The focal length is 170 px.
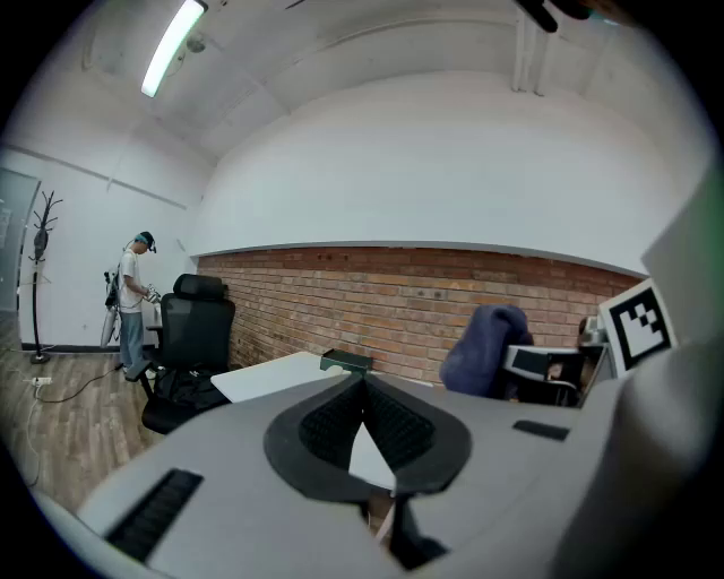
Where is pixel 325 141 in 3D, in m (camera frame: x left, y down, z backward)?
(0.272, -1.119, -1.044)

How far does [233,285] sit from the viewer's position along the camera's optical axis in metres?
1.495

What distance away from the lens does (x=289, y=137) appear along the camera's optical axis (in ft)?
4.111

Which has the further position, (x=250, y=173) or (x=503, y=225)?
(x=250, y=173)

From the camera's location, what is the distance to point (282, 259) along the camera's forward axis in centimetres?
124.5

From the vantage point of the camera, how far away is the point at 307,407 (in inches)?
2.59

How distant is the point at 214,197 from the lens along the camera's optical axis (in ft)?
5.846

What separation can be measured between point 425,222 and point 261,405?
2.738ft

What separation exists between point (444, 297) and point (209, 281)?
1521 mm

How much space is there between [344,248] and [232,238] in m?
1.177

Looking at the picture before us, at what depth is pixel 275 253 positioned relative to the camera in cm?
128.2

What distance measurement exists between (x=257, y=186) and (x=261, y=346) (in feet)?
4.744

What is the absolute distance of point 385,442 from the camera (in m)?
0.079

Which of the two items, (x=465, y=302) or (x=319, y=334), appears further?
(x=319, y=334)

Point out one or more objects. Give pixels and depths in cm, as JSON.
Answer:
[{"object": "cloth", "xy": [485, 350], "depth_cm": 14.6}]

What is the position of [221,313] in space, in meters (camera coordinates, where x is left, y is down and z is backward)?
(0.989, 0.174, -1.005)

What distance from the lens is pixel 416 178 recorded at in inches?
29.90

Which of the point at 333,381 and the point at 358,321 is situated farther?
the point at 358,321
